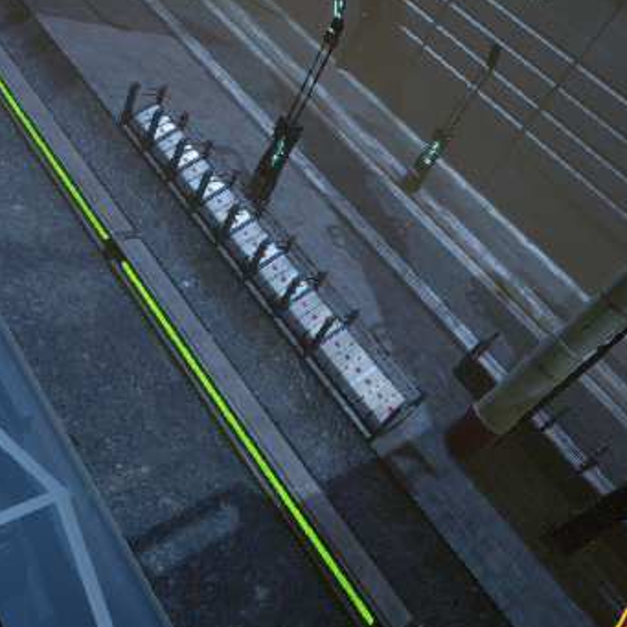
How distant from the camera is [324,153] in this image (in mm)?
20621

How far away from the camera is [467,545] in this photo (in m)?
11.3

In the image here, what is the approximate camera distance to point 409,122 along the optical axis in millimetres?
26699

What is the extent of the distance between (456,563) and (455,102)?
19846 millimetres

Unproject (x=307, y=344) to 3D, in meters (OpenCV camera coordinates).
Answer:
(-0.12, 0.69, 12.94)

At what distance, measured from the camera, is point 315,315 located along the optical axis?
13164 mm

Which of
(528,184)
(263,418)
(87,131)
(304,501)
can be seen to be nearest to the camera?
(304,501)

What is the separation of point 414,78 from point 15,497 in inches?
984

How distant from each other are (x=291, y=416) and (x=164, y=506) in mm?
3346

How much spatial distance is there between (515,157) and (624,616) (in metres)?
17.4

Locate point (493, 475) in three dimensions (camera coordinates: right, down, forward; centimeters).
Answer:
(400, 360, 1302)

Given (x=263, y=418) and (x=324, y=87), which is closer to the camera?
(x=263, y=418)

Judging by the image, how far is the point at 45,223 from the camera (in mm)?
13670

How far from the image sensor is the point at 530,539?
1216cm

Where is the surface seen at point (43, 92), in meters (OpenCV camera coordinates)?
(-7.71, -6.29, 16.89)

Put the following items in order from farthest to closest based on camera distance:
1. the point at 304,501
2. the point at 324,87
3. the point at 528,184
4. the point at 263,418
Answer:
the point at 324,87
the point at 528,184
the point at 263,418
the point at 304,501

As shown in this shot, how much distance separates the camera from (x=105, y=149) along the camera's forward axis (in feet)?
52.3

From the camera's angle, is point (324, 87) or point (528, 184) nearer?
point (528, 184)

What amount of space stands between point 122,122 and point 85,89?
1967 millimetres

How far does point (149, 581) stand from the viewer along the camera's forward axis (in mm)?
9280

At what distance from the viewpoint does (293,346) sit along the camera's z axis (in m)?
13.0

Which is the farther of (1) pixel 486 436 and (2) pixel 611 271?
(2) pixel 611 271

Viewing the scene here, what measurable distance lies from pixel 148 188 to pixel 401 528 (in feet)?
33.7
